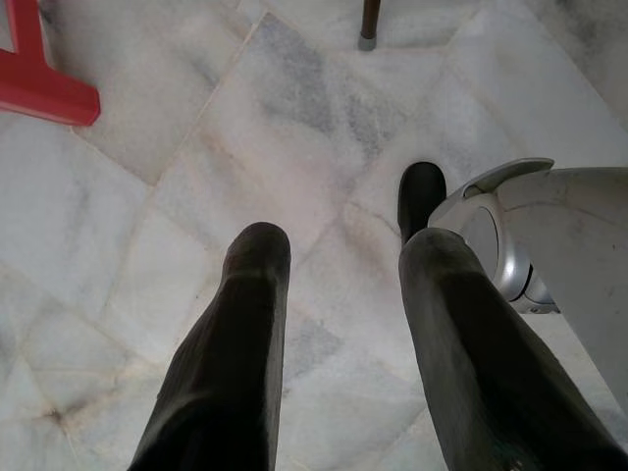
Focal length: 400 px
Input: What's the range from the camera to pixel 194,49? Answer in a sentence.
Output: The estimated depth of pixel 194,49 from the camera is 602 millimeters.
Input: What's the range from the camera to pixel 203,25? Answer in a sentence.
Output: The estimated depth of pixel 203,25 from the camera is 595 millimeters.
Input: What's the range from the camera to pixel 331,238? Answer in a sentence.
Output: The estimated depth of pixel 331,238 from the camera is 640 millimeters.
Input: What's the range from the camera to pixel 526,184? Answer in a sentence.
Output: The estimated depth of pixel 526,184 from the camera is 223 millimeters.
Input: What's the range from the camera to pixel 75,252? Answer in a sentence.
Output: The estimated depth of pixel 75,252 from the camera is 694 millimeters.
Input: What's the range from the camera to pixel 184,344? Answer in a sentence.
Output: The estimated depth of pixel 184,344 from the camera is 69 millimeters.
